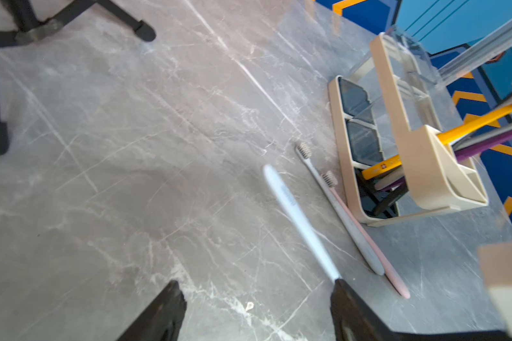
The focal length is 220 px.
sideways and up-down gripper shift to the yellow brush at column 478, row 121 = right 8 in and up 1 in
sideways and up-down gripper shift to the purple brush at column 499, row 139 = right 10 in and up 0 in
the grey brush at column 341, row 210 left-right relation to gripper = right
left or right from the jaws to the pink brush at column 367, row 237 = right
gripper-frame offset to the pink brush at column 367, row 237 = right 6 in, down 4 in and forward 6 in
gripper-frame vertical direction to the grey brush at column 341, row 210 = down
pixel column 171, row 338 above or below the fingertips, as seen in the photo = below
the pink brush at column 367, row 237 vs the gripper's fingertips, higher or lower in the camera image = higher
